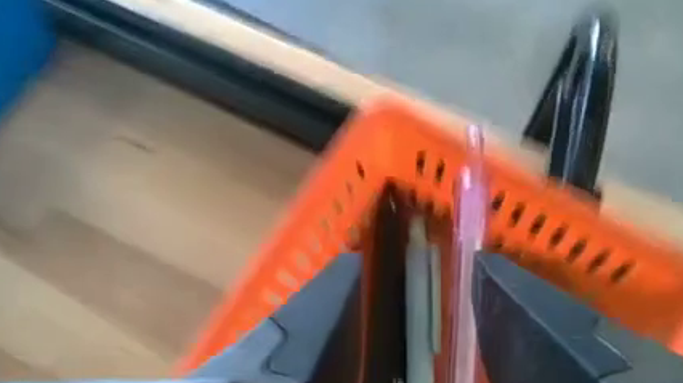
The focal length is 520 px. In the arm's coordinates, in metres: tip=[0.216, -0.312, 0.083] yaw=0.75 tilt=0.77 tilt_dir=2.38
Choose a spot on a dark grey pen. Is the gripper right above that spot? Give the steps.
Dark grey pen: pixel (414, 313)
Spot straight below the gripper: (418, 326)
Gap right in the image ≈ -0.001 m
Gap up in the image ≈ 0.005 m
Image right, in the arm's axes = (cos(yaw), sin(yaw)) = (cos(0.75), sin(0.75)) = (0.732, 0.682)
Image up, in the arm's axes = (-sin(yaw), cos(yaw)) = (-0.682, 0.732)
Move = gap right × image right + gap up × image up = -0.001 × (0.732, 0.682) + 0.005 × (-0.682, 0.732) = (-0.004, 0.003) m
Target = tip + move = (0.216, -0.312) + (-0.004, 0.003) = (0.212, -0.309) m
Distance to move = √((-0.004)² + 0.003²) = 0.005 m
Lined up (within 0.02 m)? 0.005 < 0.02, so yes
